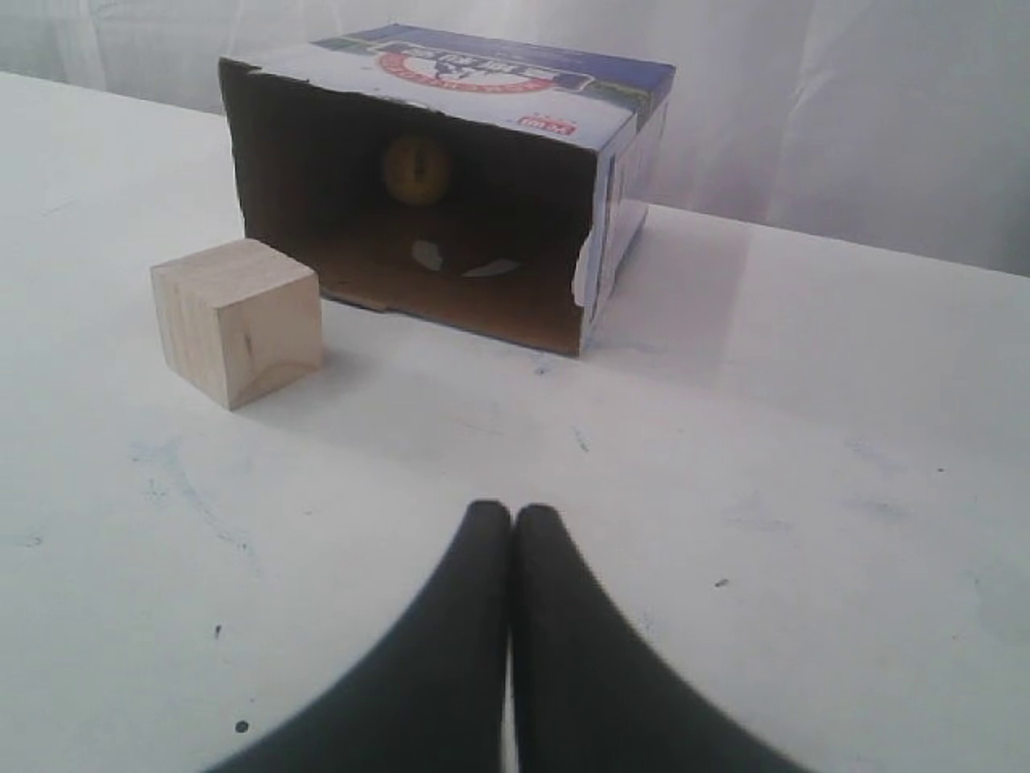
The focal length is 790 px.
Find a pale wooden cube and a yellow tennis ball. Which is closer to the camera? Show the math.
Pale wooden cube: at (237, 305), depth ≈ 39.3 cm
Yellow tennis ball: at (416, 161), depth ≈ 62.6 cm
Depths: 39.3 < 62.6
Answer: pale wooden cube
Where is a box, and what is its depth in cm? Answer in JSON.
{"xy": [549, 132], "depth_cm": 43.3}
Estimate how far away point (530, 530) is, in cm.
10.7
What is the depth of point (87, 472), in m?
0.372
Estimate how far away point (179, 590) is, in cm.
32.0
